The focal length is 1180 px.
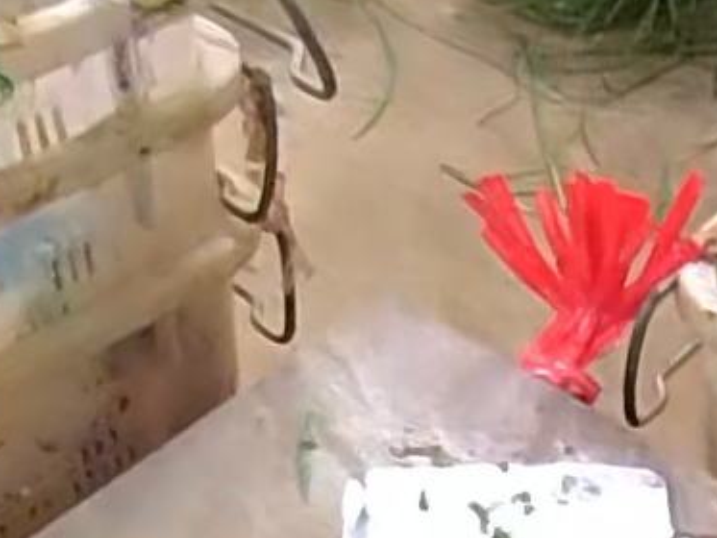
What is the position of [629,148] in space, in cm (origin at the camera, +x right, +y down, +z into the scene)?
(35.0, -15.5, 152.0)

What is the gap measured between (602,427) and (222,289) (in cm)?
25.8

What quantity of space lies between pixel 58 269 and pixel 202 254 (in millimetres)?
96

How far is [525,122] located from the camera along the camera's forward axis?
5.178 ft

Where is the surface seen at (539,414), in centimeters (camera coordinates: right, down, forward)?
(11.0, 8.8, 71.3)

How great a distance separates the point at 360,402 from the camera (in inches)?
28.71

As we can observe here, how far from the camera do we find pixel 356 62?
1.662 meters

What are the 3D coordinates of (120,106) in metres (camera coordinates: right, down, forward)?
(-0.131, -0.089, 0.661)

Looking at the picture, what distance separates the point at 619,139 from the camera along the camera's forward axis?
1525 millimetres

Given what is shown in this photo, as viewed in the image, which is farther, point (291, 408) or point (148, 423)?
point (148, 423)

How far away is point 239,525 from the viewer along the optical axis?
0.656 meters

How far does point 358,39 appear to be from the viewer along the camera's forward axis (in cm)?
171.5

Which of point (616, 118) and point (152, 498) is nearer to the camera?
point (152, 498)

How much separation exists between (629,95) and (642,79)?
0.151 feet

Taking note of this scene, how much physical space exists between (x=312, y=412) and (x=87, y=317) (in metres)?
0.147

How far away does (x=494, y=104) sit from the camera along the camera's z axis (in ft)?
5.302

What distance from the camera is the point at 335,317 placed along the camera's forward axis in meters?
1.308

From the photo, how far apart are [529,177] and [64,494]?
80.8cm

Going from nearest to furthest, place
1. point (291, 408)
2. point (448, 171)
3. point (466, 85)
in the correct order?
1. point (291, 408)
2. point (448, 171)
3. point (466, 85)

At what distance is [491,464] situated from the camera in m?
0.678

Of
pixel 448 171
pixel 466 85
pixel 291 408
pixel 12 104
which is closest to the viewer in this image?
pixel 12 104

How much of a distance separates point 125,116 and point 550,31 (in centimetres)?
115.7
